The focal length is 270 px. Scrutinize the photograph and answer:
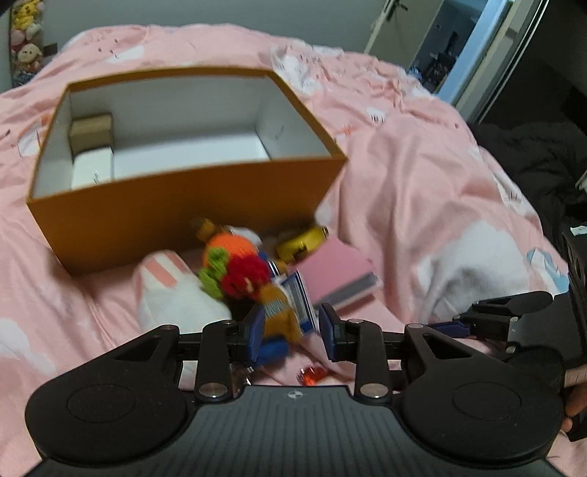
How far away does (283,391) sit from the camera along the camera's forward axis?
0.060m

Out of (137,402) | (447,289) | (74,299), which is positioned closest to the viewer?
(137,402)

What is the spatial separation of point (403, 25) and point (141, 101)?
2.341 meters

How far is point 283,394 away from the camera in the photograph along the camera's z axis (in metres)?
0.059

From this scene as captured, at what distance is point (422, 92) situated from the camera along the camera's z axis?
2.314 feet

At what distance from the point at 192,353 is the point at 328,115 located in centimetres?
51.4

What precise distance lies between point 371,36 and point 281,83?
6.492 ft

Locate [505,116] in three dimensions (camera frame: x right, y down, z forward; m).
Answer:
(1.584, -0.962, 1.418)

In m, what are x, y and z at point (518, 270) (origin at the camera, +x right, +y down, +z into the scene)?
(0.236, 0.027, 0.215)

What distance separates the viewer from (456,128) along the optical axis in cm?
52.3

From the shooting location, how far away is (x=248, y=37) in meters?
0.522

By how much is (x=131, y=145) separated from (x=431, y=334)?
421 millimetres

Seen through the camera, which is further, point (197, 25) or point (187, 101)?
point (197, 25)

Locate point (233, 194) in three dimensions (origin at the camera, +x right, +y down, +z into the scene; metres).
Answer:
(-0.055, -0.045, 0.240)

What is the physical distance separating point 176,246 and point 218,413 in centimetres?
23.6

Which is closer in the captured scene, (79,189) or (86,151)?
(79,189)

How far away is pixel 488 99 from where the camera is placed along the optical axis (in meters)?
1.528

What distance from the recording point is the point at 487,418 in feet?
0.132

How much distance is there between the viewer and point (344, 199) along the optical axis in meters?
0.339

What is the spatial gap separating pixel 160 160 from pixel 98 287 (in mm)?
200

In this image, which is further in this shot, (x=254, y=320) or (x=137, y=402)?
(x=254, y=320)

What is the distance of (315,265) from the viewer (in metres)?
0.289

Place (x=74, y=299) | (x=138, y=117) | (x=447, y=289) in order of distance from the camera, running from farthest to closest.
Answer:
(x=138, y=117) → (x=447, y=289) → (x=74, y=299)
